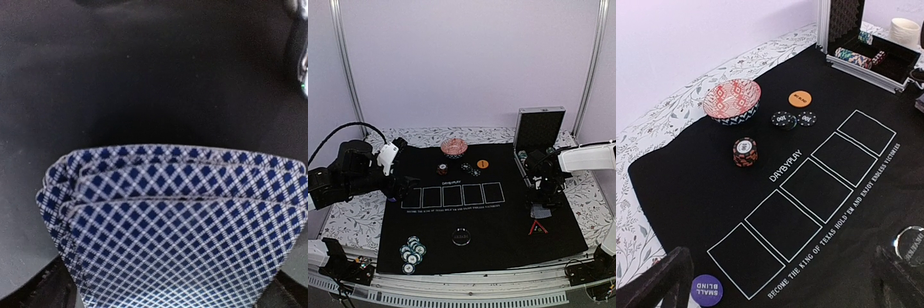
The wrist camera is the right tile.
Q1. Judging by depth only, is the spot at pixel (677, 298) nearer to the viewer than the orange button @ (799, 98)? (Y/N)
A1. Y

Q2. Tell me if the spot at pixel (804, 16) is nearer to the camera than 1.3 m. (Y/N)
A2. Y

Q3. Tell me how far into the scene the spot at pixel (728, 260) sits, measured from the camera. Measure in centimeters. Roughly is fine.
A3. around 29 cm

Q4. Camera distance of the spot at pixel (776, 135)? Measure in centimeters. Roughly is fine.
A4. around 41 cm

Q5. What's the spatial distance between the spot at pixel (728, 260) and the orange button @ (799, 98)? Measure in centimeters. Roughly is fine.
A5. around 34 cm

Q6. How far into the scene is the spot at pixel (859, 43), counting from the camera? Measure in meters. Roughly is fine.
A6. around 0.54 m

